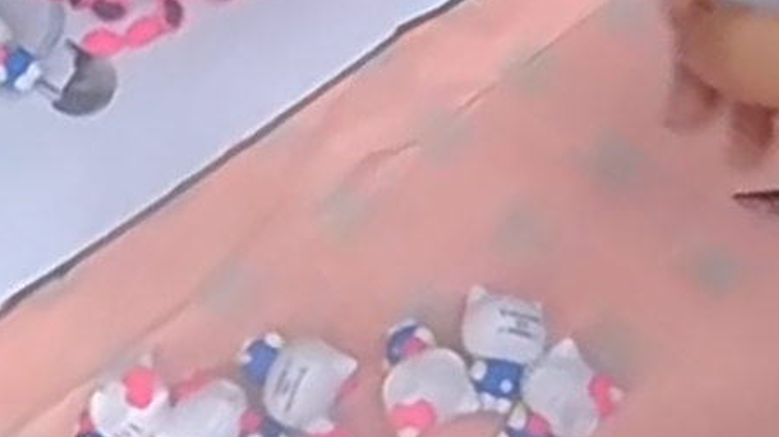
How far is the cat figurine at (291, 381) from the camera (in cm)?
40.1
